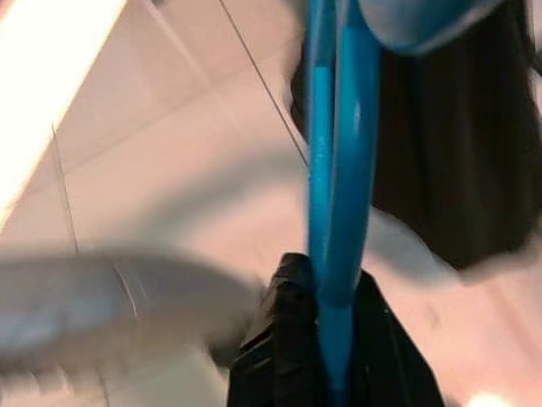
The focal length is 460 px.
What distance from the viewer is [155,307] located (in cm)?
33.2

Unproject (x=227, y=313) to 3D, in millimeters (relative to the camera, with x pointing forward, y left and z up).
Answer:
(398, 38, -98)

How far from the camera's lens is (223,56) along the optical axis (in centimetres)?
106.7

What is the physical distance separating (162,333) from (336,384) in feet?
0.97

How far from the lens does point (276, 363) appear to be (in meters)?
0.07

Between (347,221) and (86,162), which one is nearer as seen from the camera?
(347,221)

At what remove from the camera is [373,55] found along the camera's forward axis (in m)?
0.07

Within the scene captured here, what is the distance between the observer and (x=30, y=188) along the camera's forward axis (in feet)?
3.48

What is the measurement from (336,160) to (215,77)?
101.5 cm

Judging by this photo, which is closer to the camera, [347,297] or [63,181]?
[347,297]

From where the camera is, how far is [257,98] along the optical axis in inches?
37.34

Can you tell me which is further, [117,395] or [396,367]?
[117,395]

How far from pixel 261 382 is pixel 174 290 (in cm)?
29.4

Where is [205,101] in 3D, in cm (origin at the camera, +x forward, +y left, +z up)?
(100.8, 14.5, 22.9)

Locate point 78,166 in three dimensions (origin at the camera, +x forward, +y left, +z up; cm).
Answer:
(105.3, 45.0, 8.8)

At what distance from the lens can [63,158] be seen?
1.08 metres

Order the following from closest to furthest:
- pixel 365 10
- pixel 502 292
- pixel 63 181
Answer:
1. pixel 365 10
2. pixel 502 292
3. pixel 63 181

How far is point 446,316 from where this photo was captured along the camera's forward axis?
2.143 ft

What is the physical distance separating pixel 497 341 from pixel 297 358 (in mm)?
656

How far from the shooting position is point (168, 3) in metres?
1.19

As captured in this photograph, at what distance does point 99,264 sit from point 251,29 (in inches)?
34.78

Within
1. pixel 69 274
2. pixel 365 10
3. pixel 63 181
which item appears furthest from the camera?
pixel 63 181

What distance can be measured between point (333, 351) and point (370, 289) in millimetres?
15
